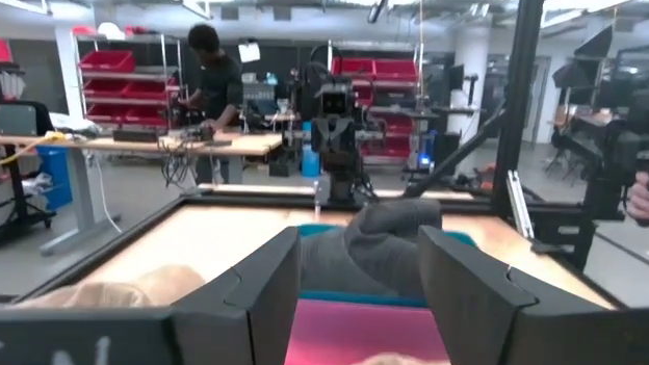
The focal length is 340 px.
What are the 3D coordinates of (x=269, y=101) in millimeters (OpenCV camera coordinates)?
(-581, -867, 3618)

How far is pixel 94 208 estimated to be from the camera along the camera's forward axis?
2.810 metres

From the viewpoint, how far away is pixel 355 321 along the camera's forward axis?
326 mm

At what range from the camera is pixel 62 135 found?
2.144m

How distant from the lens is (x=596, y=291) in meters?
0.485

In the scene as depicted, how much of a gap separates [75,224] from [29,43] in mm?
2789

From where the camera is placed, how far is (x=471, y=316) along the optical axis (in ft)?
0.240

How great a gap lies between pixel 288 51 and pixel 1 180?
9.678 feet

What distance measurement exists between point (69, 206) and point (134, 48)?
6.364ft

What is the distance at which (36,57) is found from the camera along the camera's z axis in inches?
164.62

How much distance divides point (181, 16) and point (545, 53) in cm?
470.4

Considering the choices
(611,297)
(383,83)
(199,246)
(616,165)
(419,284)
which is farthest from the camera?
(383,83)

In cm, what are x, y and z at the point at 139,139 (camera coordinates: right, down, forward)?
(-119.4, -27.6, 219.0)

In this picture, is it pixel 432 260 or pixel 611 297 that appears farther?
pixel 611 297

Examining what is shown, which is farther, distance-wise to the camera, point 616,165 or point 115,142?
point 115,142

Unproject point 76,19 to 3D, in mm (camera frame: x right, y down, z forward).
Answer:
(-3133, -2064, 4287)

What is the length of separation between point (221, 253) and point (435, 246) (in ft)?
1.758

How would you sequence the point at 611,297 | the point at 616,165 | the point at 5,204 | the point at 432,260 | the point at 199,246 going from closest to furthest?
1. the point at 432,260
2. the point at 611,297
3. the point at 199,246
4. the point at 616,165
5. the point at 5,204

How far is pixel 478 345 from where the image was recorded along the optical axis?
0.232 ft

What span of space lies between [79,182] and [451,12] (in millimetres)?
4329

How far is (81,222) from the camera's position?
8.724ft

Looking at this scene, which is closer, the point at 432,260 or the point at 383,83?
the point at 432,260

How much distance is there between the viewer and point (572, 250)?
783mm
